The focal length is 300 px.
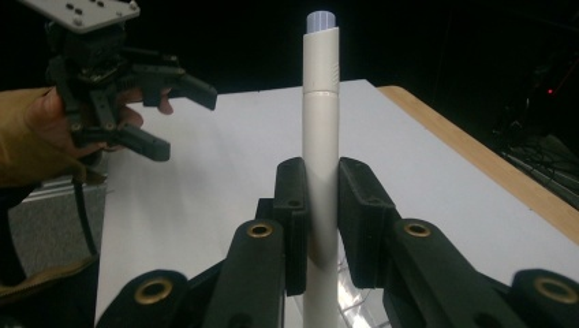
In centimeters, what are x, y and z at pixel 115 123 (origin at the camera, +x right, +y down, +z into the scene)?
(-14.0, -3.2, 23.9)

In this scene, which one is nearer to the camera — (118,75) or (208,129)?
(118,75)

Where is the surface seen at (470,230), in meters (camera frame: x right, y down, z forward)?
(0.218, 0.080, 0.355)

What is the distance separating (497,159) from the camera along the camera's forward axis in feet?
1.655

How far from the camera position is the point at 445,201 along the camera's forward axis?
0.388 metres

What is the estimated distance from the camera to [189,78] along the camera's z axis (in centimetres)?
30.1

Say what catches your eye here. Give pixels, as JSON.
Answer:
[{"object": "white pen", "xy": [321, 137]}]

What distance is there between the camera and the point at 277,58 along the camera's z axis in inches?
32.36

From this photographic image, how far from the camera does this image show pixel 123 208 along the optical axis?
0.330m

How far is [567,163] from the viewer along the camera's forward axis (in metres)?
1.663

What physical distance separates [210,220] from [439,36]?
1.346 m

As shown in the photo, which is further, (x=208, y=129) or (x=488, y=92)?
(x=488, y=92)

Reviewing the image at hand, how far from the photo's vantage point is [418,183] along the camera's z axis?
410mm

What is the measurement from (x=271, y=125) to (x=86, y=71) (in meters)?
0.279

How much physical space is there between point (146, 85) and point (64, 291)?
0.247 m

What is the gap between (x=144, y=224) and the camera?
12.45 inches

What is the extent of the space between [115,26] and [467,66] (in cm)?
163.5

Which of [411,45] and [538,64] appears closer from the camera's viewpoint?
[411,45]
